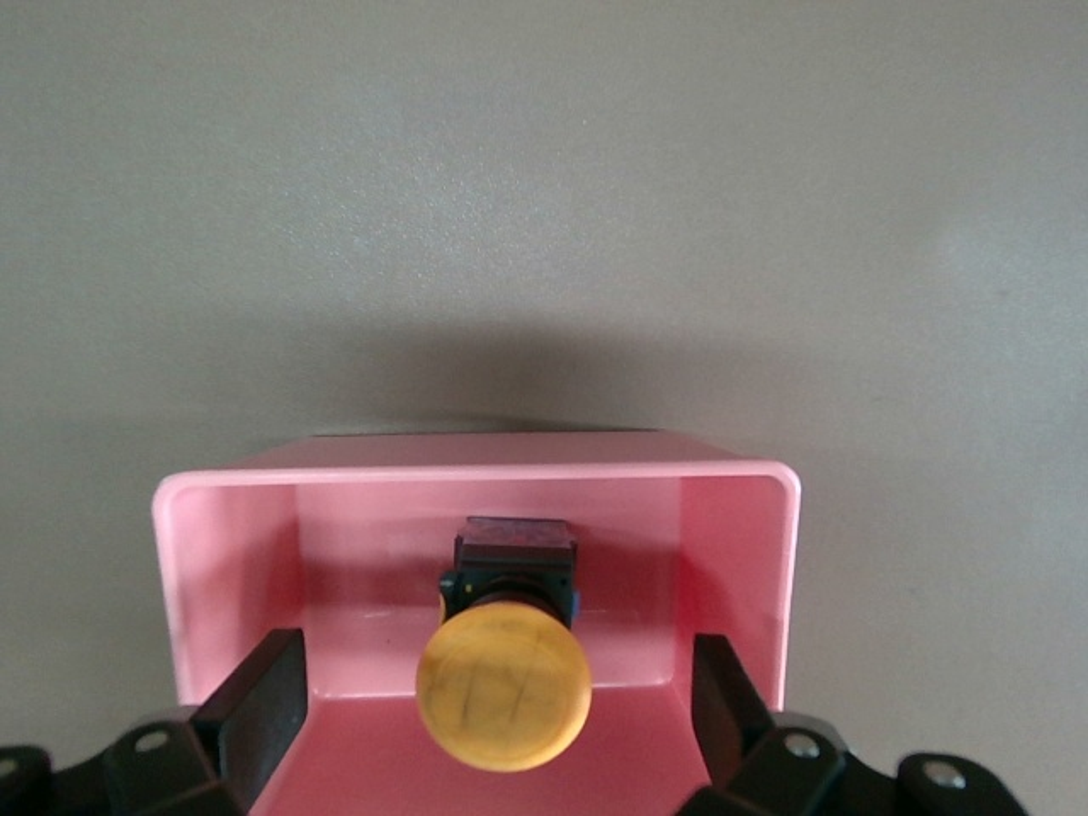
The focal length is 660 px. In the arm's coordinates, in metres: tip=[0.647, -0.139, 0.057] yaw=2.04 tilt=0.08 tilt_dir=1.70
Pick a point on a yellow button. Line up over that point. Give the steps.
Yellow button: at (504, 680)
Where the gripper would land: (505, 650)
Gap right in the picture: about -0.001 m
Gap up in the picture: about 0.005 m, after correcting for the viewing angle (in raw pixels, the point is below the landing spot)
Picture right, in the arm's axes = (cos(yaw), sin(yaw)) = (cos(2.04), sin(2.04)) = (-0.452, 0.892)
Picture up, in the arm's axes = (-sin(yaw), cos(yaw)) = (-0.892, -0.452)
Move = gap right * picture right + gap up * picture up = -0.001 * (-0.452, 0.892) + 0.005 * (-0.892, -0.452) = (-0.004, -0.003) m
New position = tip + move = (0.647, -0.139) + (-0.004, -0.003) = (0.643, -0.142) m
Length of the move = sqrt((-0.004)^2 + (-0.003)^2) = 0.005 m
Lined up already (within 0.02 m)? 0.005 < 0.02, so yes
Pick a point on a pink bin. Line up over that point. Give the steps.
Pink bin: at (748, 527)
Where the gripper would land: (505, 650)
Gap right in the picture: about 0.066 m
Gap up in the picture: about 0.026 m
Picture right, in the arm's axes = (cos(yaw), sin(yaw)) = (cos(2.04), sin(2.04)) = (-0.452, 0.892)
Picture up, in the arm's axes = (-sin(yaw), cos(yaw)) = (-0.892, -0.452)
Move = gap right * picture right + gap up * picture up = 0.066 * (-0.452, 0.892) + 0.026 * (-0.892, -0.452) = (-0.053, 0.047) m
New position = tip + move = (0.647, -0.139) + (-0.053, 0.047) = (0.594, -0.092) m
Length of the move = sqrt((-0.053)^2 + 0.047^2) = 0.071 m
Lined up already (within 0.02 m)? 0.071 >= 0.02, so no
